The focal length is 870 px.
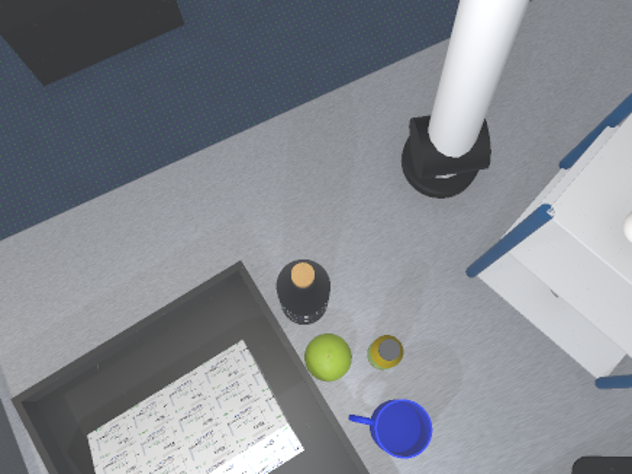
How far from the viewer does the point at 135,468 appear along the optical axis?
1227 millimetres

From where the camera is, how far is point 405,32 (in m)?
2.321

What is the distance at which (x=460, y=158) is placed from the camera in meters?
1.307

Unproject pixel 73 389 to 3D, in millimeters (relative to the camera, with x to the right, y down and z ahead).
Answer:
(-382, 239, 1374)

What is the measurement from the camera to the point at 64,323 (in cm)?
139.5

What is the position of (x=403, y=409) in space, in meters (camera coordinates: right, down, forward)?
(0.135, 0.266, 1.371)

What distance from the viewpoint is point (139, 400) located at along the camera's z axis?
1.371 m

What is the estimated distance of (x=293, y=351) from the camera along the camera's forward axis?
1.316 metres

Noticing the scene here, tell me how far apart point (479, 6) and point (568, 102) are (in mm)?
589

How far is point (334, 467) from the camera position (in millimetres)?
1356

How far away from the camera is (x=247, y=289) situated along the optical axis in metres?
1.405

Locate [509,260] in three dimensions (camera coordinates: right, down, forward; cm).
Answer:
(30.9, 3.6, 141.3)

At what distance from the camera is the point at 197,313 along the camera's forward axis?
139.7 centimetres
